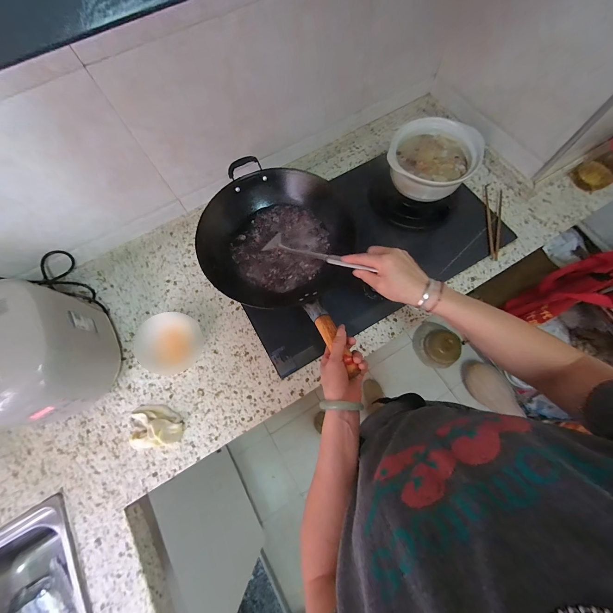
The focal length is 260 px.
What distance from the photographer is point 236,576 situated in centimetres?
101.2

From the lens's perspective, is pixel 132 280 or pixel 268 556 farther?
pixel 268 556

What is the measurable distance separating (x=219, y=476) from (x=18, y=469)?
0.732 meters

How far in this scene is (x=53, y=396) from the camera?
525 millimetres

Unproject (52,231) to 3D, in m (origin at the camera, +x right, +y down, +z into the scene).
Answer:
(-0.568, -0.167, 0.585)

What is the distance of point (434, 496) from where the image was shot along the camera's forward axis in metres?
0.239

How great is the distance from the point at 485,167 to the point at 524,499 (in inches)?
35.33

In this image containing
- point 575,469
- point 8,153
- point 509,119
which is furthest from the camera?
point 509,119

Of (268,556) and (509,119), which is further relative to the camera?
(268,556)

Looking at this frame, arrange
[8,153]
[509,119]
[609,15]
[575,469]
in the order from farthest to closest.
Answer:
1. [509,119]
2. [609,15]
3. [8,153]
4. [575,469]

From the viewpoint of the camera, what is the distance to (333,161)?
838mm

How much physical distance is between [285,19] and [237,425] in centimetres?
84.7

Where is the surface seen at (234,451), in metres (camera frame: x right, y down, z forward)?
(-0.332, 0.672, 1.216)

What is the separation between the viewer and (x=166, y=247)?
76.3 cm

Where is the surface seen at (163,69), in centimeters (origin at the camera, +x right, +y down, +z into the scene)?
(-25.7, -42.6, 47.0)

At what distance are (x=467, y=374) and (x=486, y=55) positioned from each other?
3.890 feet

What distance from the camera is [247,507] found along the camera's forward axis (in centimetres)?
114.6

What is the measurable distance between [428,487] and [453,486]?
2.2cm

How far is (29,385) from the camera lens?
49.3 cm

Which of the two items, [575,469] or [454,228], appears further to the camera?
[454,228]

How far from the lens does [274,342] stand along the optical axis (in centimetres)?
64.5

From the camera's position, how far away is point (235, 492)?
3.780 feet

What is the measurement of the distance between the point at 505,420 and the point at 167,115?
756mm
